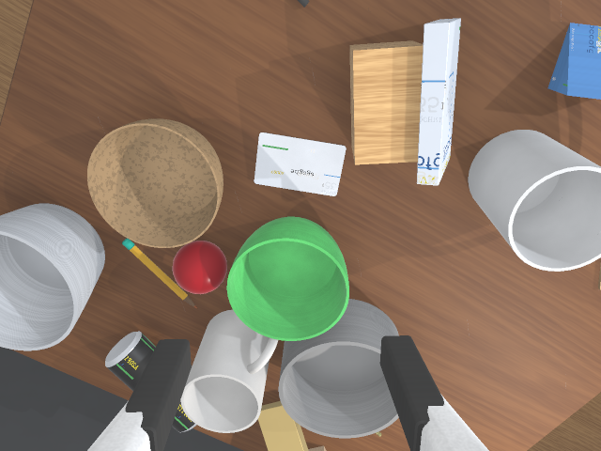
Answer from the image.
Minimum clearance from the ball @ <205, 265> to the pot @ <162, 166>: 17 mm
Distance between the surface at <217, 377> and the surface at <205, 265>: 163 mm
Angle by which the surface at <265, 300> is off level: 78°
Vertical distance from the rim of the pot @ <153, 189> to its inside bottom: 52 mm
